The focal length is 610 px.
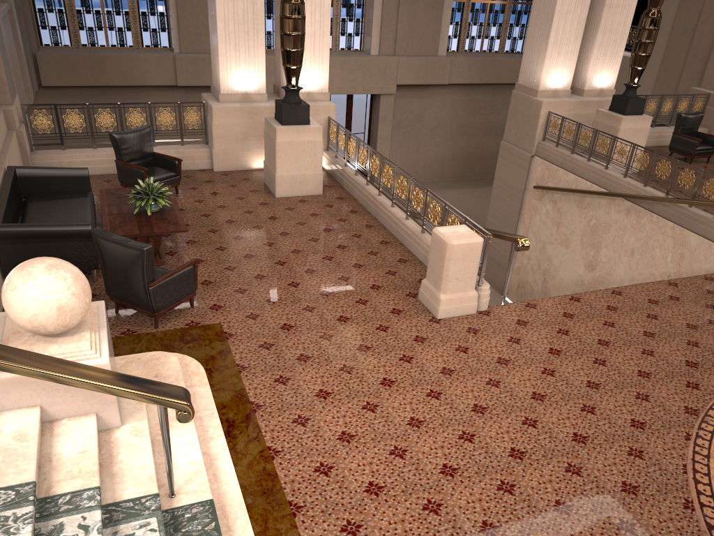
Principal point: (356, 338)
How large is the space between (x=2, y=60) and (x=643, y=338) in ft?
28.3

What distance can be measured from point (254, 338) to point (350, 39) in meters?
13.8

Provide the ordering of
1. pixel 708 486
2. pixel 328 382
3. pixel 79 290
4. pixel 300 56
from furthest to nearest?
pixel 300 56 > pixel 328 382 > pixel 708 486 > pixel 79 290

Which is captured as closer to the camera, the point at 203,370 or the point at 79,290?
the point at 79,290

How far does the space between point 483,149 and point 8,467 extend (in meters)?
18.6

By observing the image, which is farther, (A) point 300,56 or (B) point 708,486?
(A) point 300,56

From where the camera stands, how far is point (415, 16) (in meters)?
16.3

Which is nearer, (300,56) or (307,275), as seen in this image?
(307,275)

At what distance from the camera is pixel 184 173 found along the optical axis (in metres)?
9.41

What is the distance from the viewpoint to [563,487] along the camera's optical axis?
13.9 ft

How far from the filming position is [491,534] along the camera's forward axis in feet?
12.6

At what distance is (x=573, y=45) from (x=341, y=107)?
7.53 meters

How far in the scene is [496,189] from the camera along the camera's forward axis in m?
12.7

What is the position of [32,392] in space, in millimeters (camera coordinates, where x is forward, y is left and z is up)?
(3688, 1949, -324)

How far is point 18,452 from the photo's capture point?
340 cm

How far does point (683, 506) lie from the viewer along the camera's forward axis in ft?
13.6

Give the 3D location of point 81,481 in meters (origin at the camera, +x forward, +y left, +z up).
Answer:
(3.42, 1.53, -0.79)

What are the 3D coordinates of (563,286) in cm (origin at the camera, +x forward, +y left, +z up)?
(1129, -380, 96)

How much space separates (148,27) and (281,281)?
38.0ft

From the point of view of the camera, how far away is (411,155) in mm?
18776

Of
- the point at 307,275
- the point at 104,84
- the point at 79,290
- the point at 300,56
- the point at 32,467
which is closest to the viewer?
the point at 32,467

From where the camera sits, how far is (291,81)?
8.27m

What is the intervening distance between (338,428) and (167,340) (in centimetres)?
190
